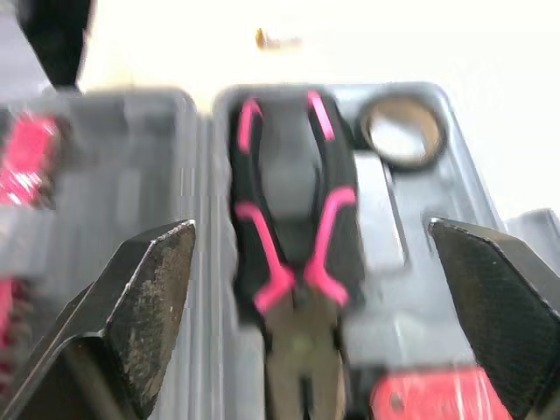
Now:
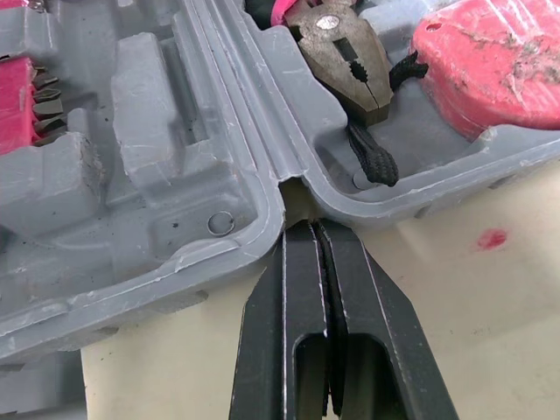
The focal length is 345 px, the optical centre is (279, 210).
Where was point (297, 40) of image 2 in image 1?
[267, 356]
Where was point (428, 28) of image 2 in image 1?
[390, 404]
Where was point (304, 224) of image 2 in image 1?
out of view
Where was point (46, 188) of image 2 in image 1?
out of view
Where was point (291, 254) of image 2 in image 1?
out of view
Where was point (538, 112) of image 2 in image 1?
out of view
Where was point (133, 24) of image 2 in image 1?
hidden
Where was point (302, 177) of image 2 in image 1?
out of view
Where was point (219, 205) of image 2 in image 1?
out of view
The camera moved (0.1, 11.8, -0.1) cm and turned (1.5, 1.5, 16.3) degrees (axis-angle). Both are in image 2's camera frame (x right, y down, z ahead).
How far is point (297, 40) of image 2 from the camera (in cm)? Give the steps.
Same point in image 1: (267, 356)
Lens distortion: small
With the camera's turn undone = (267, 356) rotated by (-1.5, -1.5, -16.3) degrees = (301, 365)
Shift in y = 365 - 40 = 325 px
Pixels from centre = 365 - 210 = 155 px
Depth = (focal length * move down - pixels from centre * move ahead) / shift = (345 * 11.8 - 155 * (-0.1)) / 325 = (4071 - (-15.5)) / 325 = 4086.5 / 325 = 12.6 cm
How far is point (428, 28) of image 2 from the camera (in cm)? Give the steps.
Same point in image 1: (390, 404)
Lens distortion: small
With the camera's turn undone = (390, 404) rotated by (-1.5, -1.5, -16.3) degrees = (433, 376)
Shift in y = 376 - 28 = 348 px
Pixels from centre = 376 - 210 = 166 px
Depth = (focal length * move down - pixels from centre * move ahead) / shift = (345 * 11.8 - 166 * (-0.1)) / 348 = (4071 - (-16.6)) / 348 = 4087.6 / 348 = 11.7 cm
